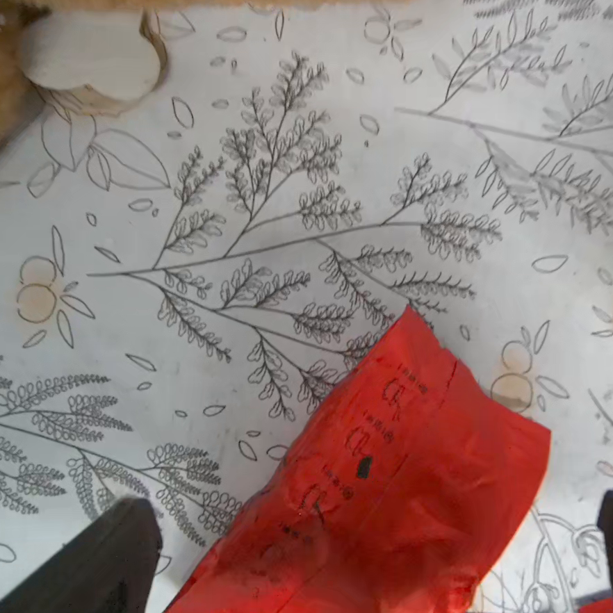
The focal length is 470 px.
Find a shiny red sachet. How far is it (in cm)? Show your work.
Position in the image: (344, 570)
Edges: (279, 465), (466, 609)
Span in pixels = √((466 - 279)² + (609 - 465)²) = 236 px
True span ≈ 5.4 cm
Distance = focal length · true span / span in pixels = 470 · 5.4 / 236 = 10.8 cm
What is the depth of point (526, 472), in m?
0.123
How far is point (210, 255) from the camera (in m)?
0.137
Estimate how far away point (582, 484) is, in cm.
13.8
